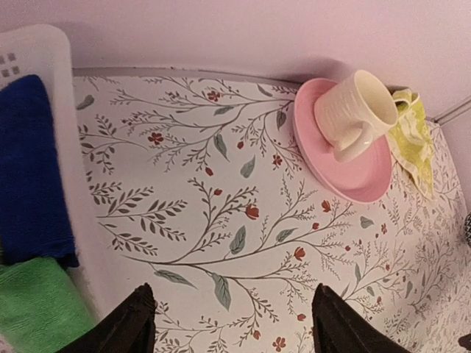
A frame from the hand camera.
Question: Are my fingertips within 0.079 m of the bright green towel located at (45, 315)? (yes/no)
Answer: no

